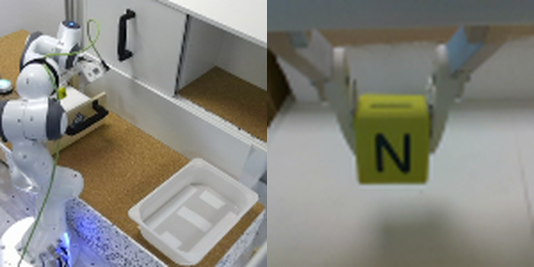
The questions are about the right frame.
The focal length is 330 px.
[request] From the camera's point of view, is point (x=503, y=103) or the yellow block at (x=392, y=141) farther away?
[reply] Point (x=503, y=103).
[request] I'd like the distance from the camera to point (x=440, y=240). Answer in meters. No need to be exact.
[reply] 0.20 m.
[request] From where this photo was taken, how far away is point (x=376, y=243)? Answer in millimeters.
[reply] 206 mm.
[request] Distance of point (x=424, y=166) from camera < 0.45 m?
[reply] Yes.
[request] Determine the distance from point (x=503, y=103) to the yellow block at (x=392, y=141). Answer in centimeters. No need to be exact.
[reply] 14 cm.
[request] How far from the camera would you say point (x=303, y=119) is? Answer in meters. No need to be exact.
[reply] 0.30 m.
